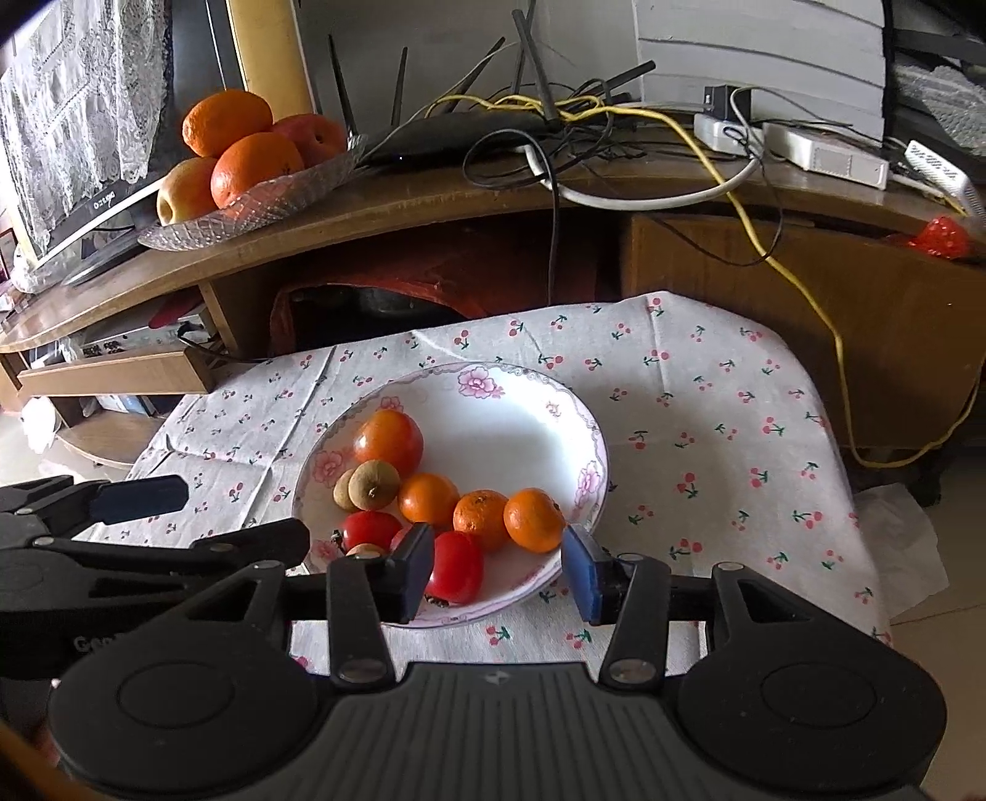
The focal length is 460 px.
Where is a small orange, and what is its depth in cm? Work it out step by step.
Location: (477, 516)
Opposite edges: (478, 490), (482, 549)
Size in pixels = √((482 − 478)² + (549 − 490)²) = 59 px
True size ≈ 3.1 cm
Depth = focal length × true size / size in pixels = 460 × 3.1 / 59 = 24.2 cm
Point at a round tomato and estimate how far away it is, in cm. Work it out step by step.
Location: (456, 574)
Opposite edges: (450, 603), (463, 533)
Size in pixels = √((463 − 450)² + (603 − 533)²) = 71 px
True size ≈ 3.4 cm
Depth = focal length × true size / size in pixels = 460 × 3.4 / 71 = 22.0 cm
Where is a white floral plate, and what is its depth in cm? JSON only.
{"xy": [505, 429], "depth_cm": 29.8}
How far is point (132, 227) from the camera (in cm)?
67.2
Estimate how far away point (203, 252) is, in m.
0.346
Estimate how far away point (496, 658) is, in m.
0.205
